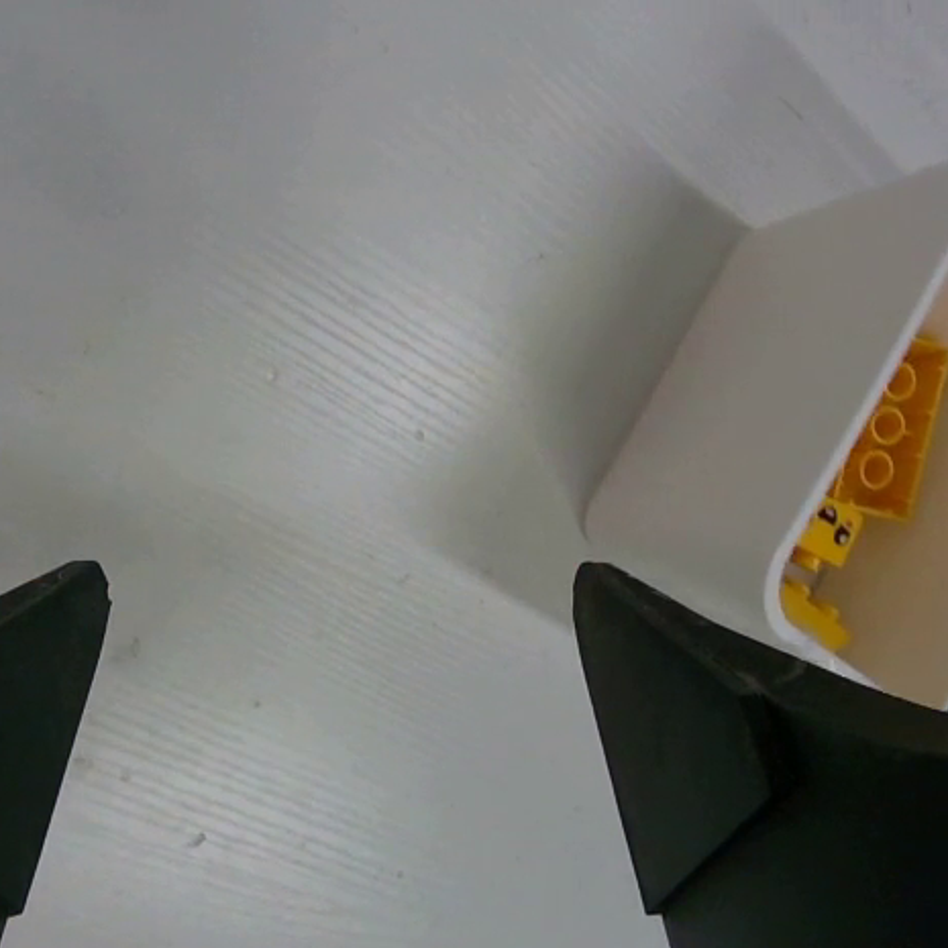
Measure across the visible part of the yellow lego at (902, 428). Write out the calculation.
True size ≈ 6.4 cm
Endpoints: (866, 512), (939, 343)
Size in pixels = √((939 - 866)² + (512 - 343)²) = 184 px
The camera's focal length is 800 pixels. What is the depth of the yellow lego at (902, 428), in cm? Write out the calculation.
Depth = focal length × true size / size in pixels = 800 × 6.4 / 184 = 27.8 cm
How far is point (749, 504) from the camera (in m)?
0.198
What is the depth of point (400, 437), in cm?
24.3
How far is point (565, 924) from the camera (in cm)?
29.5
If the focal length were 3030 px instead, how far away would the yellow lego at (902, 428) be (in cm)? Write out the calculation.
Depth = focal length × true size / size in pixels = 3030 × 6.4 / 184 = 105.4 cm
